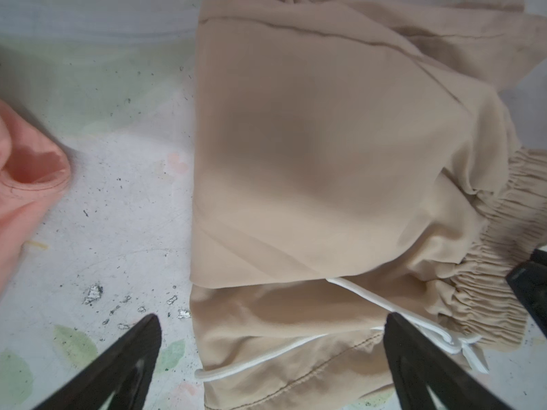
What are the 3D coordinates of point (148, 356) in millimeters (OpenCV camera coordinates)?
(-47, 53, 89)

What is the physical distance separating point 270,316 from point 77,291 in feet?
0.49

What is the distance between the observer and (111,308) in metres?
0.18

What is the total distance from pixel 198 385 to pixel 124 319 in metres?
0.09

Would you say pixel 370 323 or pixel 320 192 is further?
pixel 370 323

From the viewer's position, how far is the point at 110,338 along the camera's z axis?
7.51 inches

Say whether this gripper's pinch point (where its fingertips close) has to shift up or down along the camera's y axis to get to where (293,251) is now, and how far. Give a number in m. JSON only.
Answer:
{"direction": "up", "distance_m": 0.021}

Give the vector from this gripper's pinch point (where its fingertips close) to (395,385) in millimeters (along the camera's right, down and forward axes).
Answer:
(47, 17, -5)

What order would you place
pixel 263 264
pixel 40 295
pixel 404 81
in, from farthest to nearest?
pixel 40 295
pixel 263 264
pixel 404 81

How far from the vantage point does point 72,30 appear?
0.14m

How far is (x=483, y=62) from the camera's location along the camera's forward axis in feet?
0.52

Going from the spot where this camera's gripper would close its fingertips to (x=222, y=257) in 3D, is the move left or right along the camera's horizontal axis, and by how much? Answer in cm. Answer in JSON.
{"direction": "left", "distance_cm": 3.3}

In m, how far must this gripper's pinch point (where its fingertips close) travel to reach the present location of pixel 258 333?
0.07

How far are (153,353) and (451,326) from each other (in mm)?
188

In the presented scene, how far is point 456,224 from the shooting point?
0.496ft

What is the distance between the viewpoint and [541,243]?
146 millimetres

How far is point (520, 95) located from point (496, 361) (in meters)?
0.28

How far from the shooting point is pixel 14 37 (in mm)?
138

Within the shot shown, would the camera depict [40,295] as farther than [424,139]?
Yes

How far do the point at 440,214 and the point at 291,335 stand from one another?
124 mm

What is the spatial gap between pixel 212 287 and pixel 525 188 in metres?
0.21

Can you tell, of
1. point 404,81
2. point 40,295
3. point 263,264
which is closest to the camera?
point 404,81

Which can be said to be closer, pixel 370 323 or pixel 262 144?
pixel 262 144

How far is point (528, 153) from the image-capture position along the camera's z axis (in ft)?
0.45

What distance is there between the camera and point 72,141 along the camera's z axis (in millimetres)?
156

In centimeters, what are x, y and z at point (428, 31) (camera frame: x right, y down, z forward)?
(10.4, -10.8, 15.0)

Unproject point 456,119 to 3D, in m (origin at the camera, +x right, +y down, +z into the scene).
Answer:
(0.100, -0.044, 0.124)
